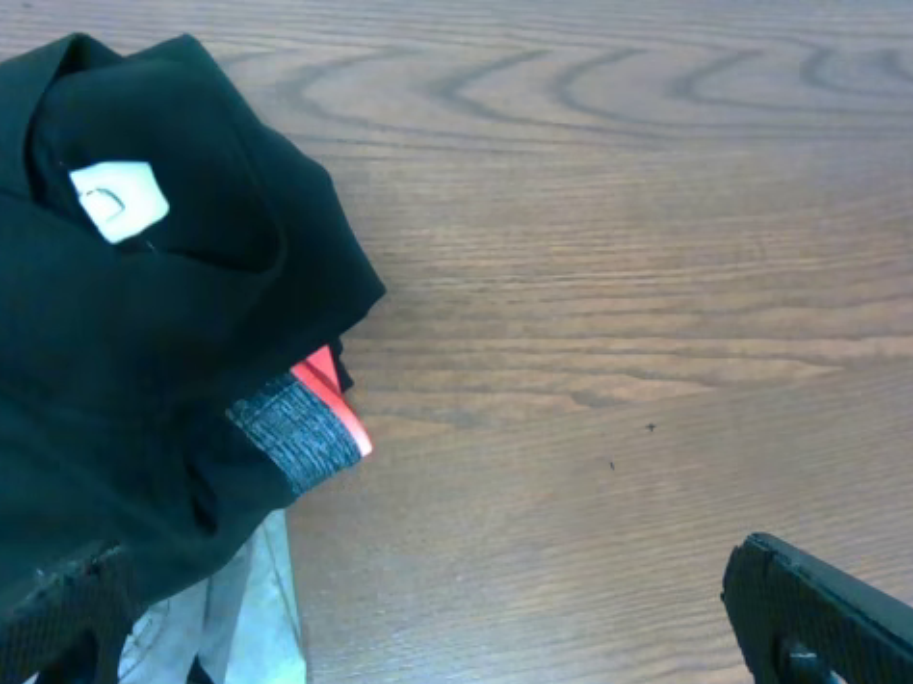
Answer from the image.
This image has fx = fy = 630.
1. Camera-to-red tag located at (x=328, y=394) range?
~297 mm
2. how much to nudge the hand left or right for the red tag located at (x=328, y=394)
Left by 50 mm
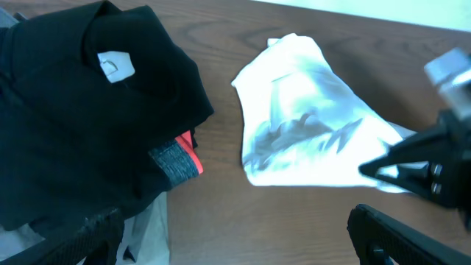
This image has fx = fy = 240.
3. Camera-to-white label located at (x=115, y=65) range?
~236 mm
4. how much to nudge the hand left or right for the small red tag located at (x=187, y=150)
Left by 61 mm
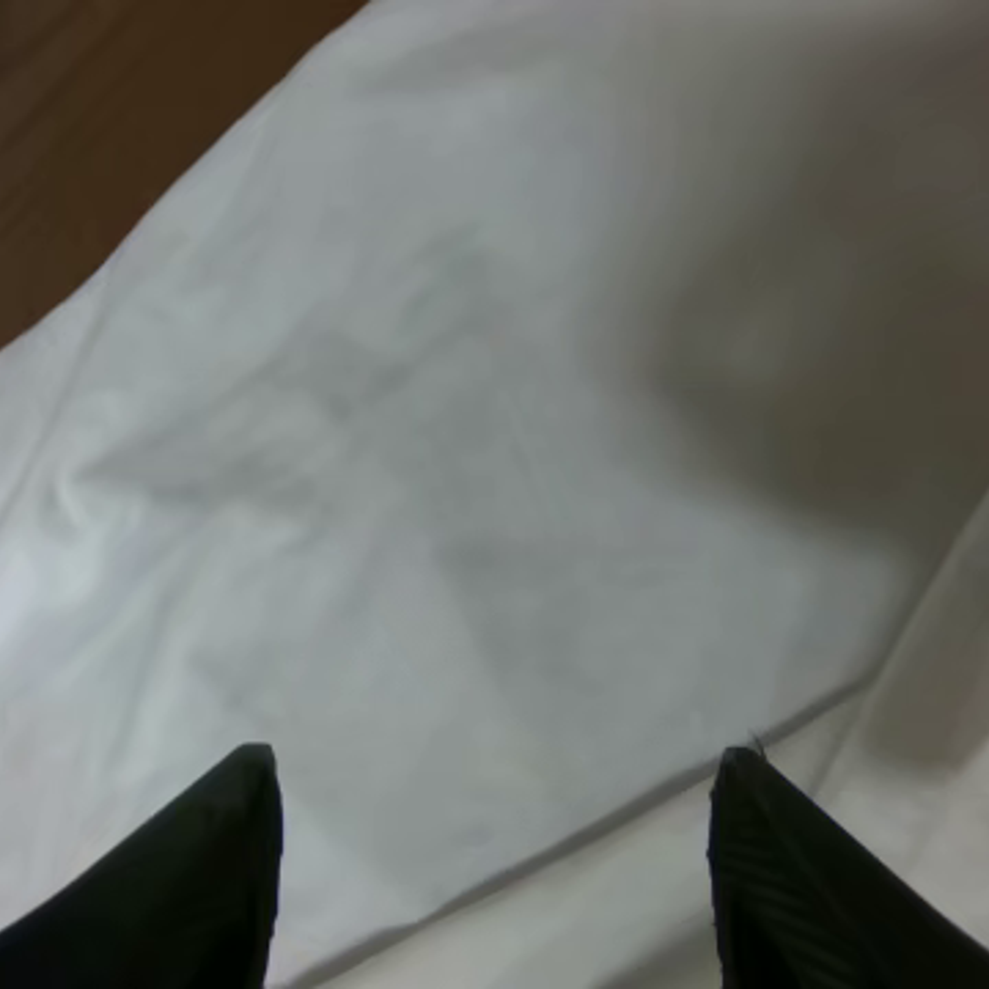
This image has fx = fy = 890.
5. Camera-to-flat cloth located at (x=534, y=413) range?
~187 mm
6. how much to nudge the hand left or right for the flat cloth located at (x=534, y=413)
Right by 7 mm
